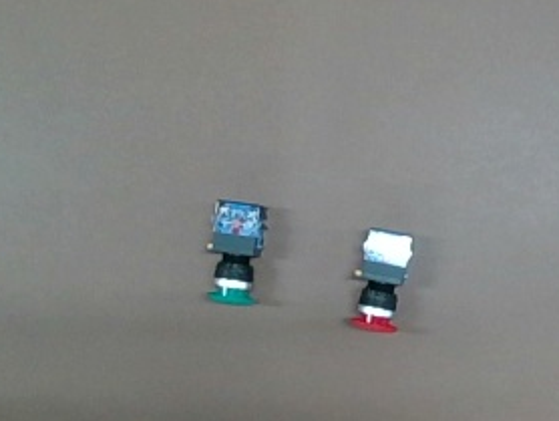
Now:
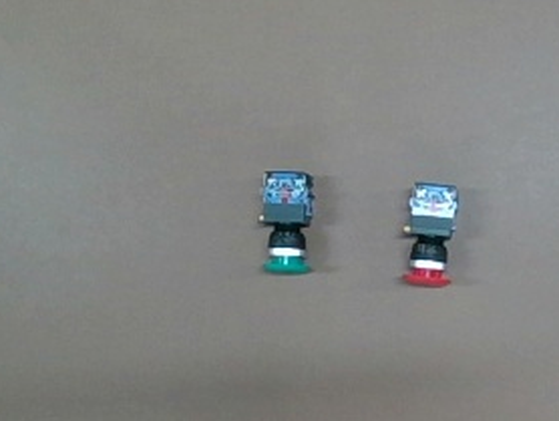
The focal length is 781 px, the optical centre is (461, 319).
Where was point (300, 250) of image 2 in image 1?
[247, 283]
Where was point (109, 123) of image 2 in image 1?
[59, 130]
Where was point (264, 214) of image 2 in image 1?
[213, 243]
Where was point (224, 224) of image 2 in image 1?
[170, 246]
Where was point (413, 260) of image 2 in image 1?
[361, 305]
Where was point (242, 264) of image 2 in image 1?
[185, 290]
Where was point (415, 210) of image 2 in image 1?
[368, 255]
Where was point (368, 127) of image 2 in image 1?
[329, 164]
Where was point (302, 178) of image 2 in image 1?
[256, 210]
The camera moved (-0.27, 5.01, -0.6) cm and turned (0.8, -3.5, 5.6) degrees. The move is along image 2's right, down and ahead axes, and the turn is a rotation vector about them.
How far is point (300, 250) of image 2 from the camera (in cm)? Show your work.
In image 1: (247, 283)
Lens distortion: small
Without the rotation = (247, 283) rotated by (-0.8, 3.5, -5.6) degrees = (296, 313)
Parallax in y = 313 - 250 = 63 px
Pixels from centre = 313 - 319 = -6 px
Depth = (focal length * move down - pixels from centre * move ahead) / parallax = (781 * 5.01 - (-6) * (-0.6)) / 63 = (3912.81 - 3.6) / 63 = 3909.21 / 63 = 62.1 cm
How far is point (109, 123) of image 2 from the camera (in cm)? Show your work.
In image 1: (59, 130)
Lens distortion: small
Without the rotation = (59, 130) rotated by (-0.8, 3.5, -5.6) degrees = (103, 183)
Parallax in y = 183 - 123 = 60 px
Pixels from centre = 183 - 319 = -136 px
Depth = (focal length * move down - pixels from centre * move ahead) / parallax = (781 * 5.01 - (-136) * (-0.6)) / 60 = (3912.81 - 81.6) / 60 = 3831.21 / 60 = 63.9 cm
